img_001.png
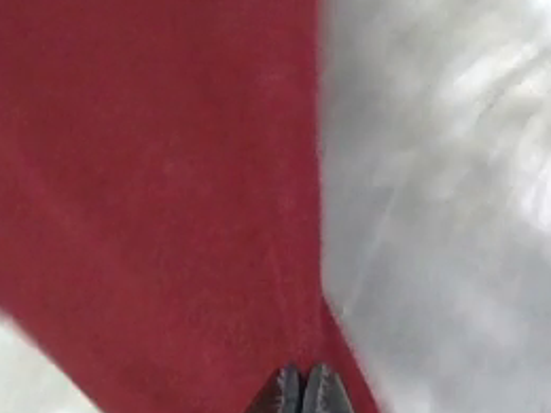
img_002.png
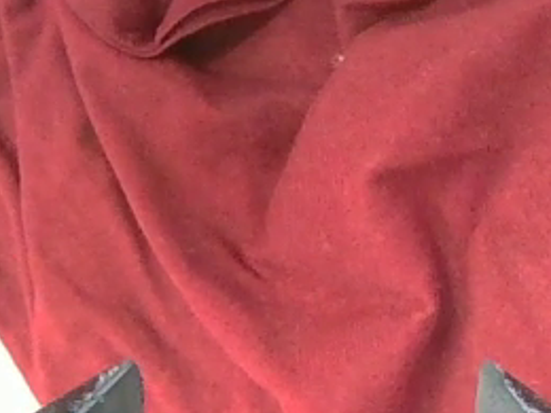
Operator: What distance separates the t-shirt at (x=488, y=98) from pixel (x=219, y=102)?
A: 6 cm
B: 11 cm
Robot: B
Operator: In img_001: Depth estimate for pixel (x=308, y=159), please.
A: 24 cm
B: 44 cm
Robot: A
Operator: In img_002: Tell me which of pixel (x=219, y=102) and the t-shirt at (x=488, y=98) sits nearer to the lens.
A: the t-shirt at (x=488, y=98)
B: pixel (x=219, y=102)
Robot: A
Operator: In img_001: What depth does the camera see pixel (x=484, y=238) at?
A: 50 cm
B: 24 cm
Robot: B
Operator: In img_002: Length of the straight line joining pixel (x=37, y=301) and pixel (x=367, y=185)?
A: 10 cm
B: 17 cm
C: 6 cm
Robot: B
